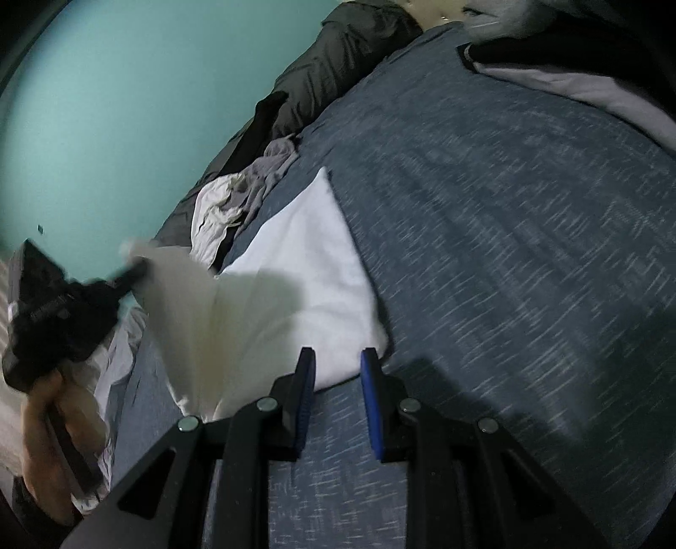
Operator: In this image, is the point at <400, 229> over 10 cm away from the camera? Answer yes or no.
Robot: yes
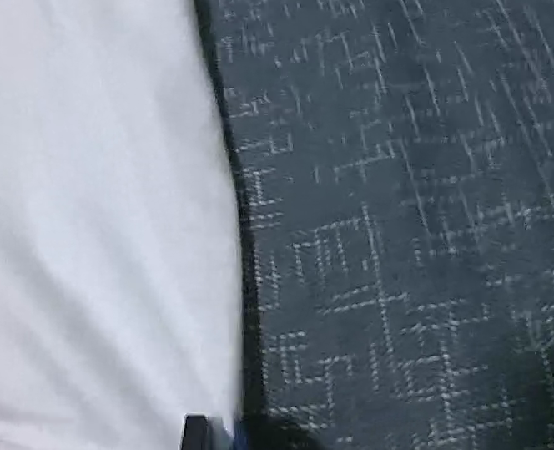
Operator: In this image, is the point at <88, 270> over 32 cm away from the camera? Answer yes or no.
Robot: no
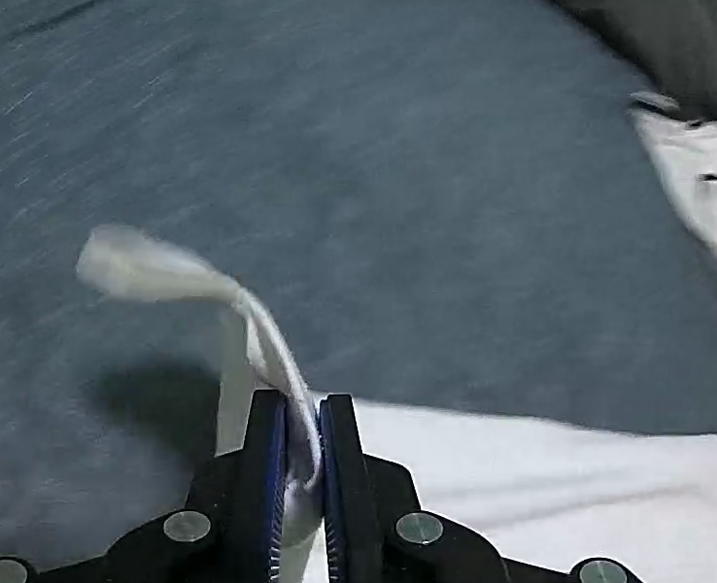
Operator: In this image, is the point at <230, 130> over 45 cm away from the camera? Answer yes or no.
Robot: no
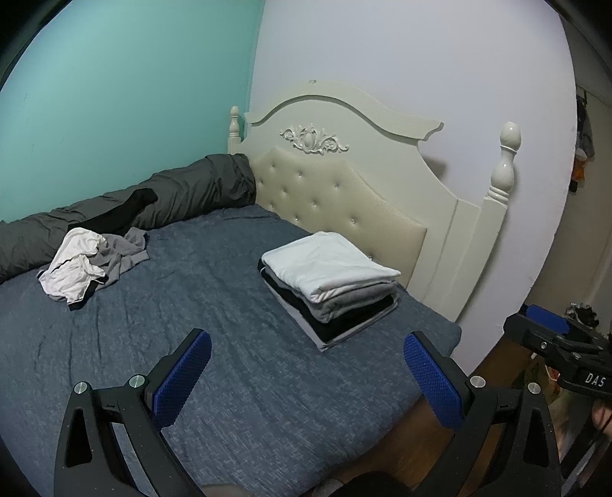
Operator: In this image, is the point at <498, 249> over 20 cm away from the camera? Answer yes or no.
Robot: yes
